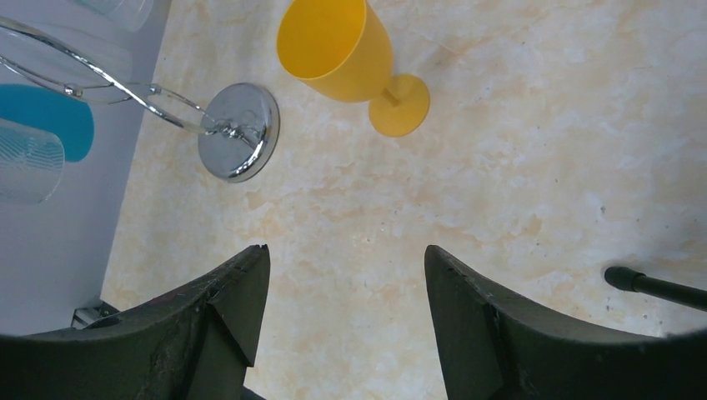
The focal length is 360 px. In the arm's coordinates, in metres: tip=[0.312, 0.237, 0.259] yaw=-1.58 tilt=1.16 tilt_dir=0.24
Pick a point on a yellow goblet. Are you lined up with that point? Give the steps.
Yellow goblet: at (334, 49)
Spot straight below the gripper: (465, 270)
Error right in the image ≈ -0.079 m
Error up in the image ≈ 0.195 m
Image right, in the arm's axes = (cos(yaw), sin(yaw)) = (cos(-1.58), sin(-1.58)) = (-0.009, -1.000)
Image up, in the arm's axes = (-sin(yaw), cos(yaw)) = (1.000, -0.009)
Move = error right × image right + error up × image up = -0.079 × (-0.009, -1.000) + 0.195 × (1.000, -0.009) = (0.196, 0.077) m
Target = tip + move = (0.312, 0.237) + (0.196, 0.077) = (0.508, 0.314) m
Length of the move = √(0.196² + 0.077²) = 0.211 m
Lined up (within 0.02 m)? 0.211 ≥ 0.02, so no
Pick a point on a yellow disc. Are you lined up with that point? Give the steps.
Yellow disc: at (396, 118)
Spot straight below the gripper: (465, 270)
Error right in the image ≈ -0.065 m
Error up in the image ≈ 0.171 m
Image right, in the arm's axes = (cos(yaw), sin(yaw)) = (cos(-1.58), sin(-1.58)) = (-0.009, -1.000)
Image up, in the arm's axes = (-sin(yaw), cos(yaw)) = (1.000, -0.009)
Move = error right × image right + error up × image up = -0.065 × (-0.009, -1.000) + 0.171 × (1.000, -0.009) = (0.172, 0.063) m
Target = tip + move = (0.312, 0.237) + (0.172, 0.063) = (0.484, 0.300) m
Length of the move = √(0.172² + 0.063²) = 0.183 m
Lined up (within 0.02 m)? 0.183 ≥ 0.02, so no
